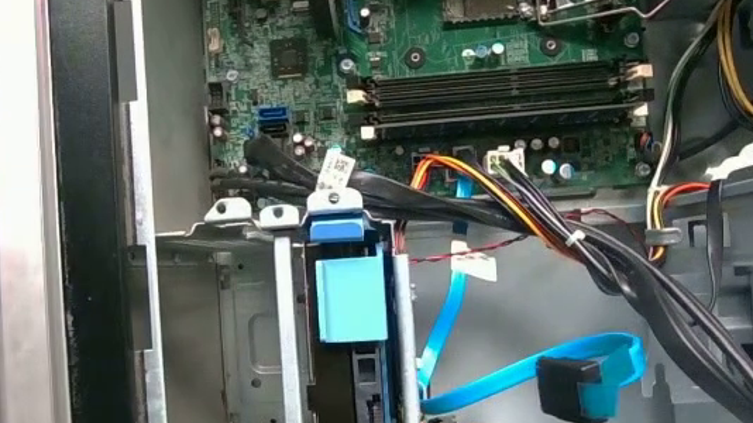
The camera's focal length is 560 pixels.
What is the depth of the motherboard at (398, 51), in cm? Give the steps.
Physical size ≈ 24.3 cm
Endpoints: (207, 51), (643, 51)
Apparent size = 643 − 207 = 436 px
Distance from the camera = focal length × physical size / apparent size = 560 × 24.3 / 436 = 31.2 cm
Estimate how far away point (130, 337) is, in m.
0.166
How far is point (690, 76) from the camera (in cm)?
29.8
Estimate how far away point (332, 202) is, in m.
0.176
